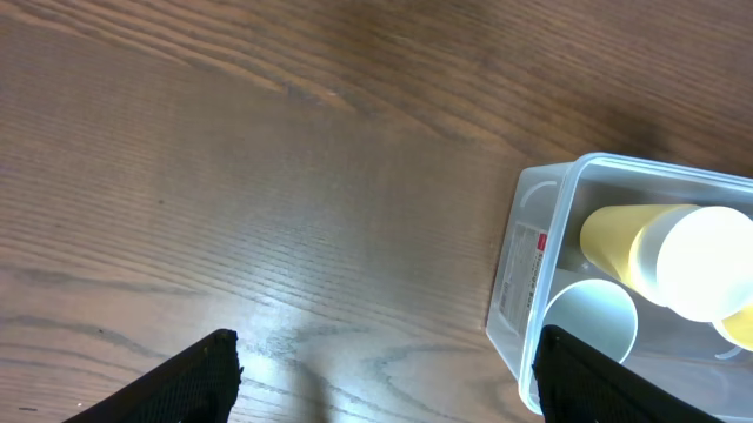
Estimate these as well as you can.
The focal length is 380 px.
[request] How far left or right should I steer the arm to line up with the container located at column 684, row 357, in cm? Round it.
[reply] 31 right
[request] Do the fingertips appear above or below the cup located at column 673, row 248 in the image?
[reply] below
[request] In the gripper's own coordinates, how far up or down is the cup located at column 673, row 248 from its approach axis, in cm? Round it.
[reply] 6 down
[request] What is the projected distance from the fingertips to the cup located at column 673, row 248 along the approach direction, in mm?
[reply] 139
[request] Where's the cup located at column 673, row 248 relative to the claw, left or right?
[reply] right
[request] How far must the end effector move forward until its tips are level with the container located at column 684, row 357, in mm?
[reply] 211
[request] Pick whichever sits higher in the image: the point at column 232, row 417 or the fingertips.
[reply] the fingertips
